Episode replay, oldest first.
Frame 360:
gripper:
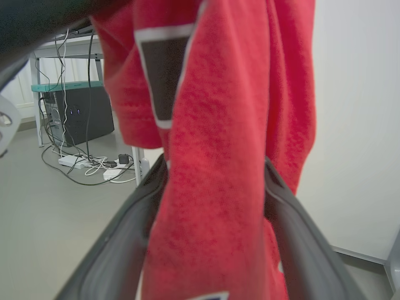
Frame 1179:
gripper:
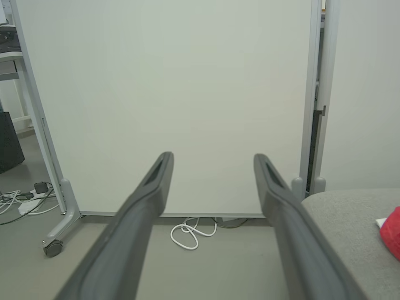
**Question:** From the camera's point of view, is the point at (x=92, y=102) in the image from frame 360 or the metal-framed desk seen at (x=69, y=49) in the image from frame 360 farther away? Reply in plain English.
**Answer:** The point at (x=92, y=102) in the image from frame 360 is deeper.

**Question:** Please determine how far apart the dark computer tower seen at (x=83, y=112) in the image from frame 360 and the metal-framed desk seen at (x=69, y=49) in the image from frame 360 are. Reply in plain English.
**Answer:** approx 0.8 metres

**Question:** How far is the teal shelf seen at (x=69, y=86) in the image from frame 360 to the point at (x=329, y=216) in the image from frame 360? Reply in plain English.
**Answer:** About 1.9 metres, straight-line.

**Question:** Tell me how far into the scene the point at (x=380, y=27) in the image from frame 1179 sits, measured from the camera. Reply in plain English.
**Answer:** Around 0.5 metres.

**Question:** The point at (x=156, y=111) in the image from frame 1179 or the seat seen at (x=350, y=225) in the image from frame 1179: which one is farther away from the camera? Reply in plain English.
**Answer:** That would be the point at (x=156, y=111) in the image from frame 1179.

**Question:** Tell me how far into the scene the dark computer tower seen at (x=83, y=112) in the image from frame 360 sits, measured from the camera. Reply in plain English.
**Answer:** 1.8 metres or so.

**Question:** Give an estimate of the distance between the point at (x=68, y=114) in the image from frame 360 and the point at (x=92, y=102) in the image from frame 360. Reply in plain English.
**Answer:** I get 0.3 metres.

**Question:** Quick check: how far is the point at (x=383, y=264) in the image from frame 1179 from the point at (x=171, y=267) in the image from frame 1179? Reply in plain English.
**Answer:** Best guess: 0.6 metres.

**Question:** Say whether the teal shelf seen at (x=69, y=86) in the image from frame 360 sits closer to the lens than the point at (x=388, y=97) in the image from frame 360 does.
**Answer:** nope

